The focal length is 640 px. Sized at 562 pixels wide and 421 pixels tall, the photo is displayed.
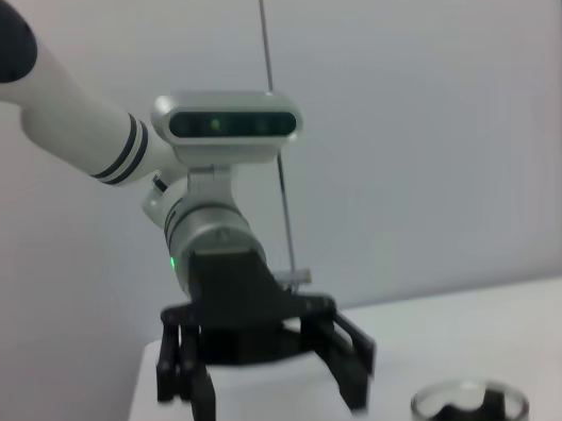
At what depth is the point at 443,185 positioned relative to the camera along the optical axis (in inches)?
33.45

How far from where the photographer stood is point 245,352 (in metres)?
0.37

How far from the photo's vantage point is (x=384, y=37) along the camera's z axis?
813 millimetres

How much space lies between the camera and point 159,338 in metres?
0.82

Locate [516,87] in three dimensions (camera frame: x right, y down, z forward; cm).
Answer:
(30.4, -15.9, 84.1)

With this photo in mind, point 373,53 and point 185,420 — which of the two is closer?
point 185,420

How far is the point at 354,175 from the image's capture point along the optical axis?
2.738 feet

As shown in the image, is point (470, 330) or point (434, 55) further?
point (434, 55)

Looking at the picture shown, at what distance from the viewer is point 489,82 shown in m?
0.84

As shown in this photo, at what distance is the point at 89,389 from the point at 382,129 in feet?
1.65

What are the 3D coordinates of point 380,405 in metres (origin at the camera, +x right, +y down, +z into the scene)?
(0.085, 0.167, 0.551)

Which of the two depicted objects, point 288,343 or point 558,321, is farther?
point 558,321

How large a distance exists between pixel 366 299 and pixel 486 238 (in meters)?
0.18

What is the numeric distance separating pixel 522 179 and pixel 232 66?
407mm

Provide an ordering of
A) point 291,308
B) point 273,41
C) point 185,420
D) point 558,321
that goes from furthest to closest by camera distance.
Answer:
point 273,41, point 558,321, point 185,420, point 291,308

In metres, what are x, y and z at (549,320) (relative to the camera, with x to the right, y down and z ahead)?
(0.291, 0.120, 0.705)

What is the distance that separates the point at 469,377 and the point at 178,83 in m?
0.48

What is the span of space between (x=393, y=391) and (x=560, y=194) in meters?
0.44

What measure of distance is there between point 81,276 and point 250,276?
47.7 cm

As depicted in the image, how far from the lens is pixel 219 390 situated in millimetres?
631

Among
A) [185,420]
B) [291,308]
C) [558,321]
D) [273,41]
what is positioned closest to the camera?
[291,308]

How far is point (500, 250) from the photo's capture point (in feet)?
2.86

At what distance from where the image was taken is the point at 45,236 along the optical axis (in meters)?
0.79
